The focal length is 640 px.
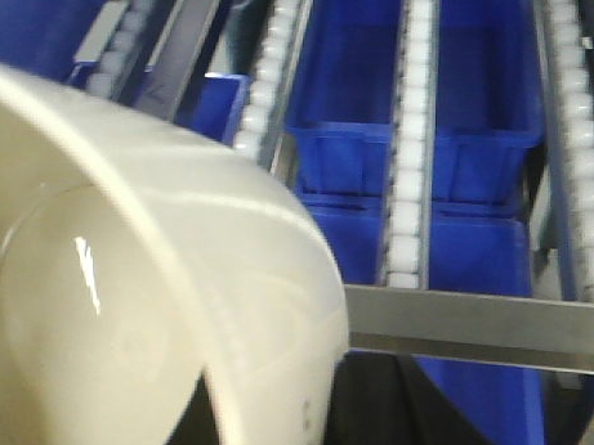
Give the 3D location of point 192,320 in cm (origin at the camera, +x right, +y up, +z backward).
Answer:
(-1.2, -1.1, -7.4)

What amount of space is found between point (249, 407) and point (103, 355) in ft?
0.335

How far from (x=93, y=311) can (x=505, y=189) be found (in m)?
0.837

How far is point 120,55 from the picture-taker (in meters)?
0.661

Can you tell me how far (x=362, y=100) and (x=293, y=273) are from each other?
1.066 m

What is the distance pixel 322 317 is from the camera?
0.346 ft

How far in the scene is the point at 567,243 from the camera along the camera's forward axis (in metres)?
0.513

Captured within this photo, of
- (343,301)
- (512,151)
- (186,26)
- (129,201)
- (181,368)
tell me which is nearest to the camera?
(129,201)

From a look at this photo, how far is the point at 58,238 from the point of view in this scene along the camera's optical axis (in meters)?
0.167

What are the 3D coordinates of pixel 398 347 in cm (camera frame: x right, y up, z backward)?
(8.2, -10.2, -51.3)

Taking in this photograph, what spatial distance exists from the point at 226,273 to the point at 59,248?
0.100 metres

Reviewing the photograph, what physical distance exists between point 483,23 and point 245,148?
818 mm

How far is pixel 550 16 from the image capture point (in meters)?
0.685

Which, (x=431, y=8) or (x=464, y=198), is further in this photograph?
(x=464, y=198)

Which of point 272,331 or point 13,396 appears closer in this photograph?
point 272,331

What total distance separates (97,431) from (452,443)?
0.378 feet

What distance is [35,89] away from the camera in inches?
3.26

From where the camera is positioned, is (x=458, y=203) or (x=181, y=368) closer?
(x=181, y=368)

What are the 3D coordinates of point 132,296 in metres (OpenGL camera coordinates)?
(-0.042, -0.019, -0.163)

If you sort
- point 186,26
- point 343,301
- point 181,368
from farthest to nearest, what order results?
point 186,26, point 181,368, point 343,301

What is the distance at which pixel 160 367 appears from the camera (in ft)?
0.533

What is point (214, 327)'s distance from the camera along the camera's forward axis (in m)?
0.074

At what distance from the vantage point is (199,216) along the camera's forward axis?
83 millimetres
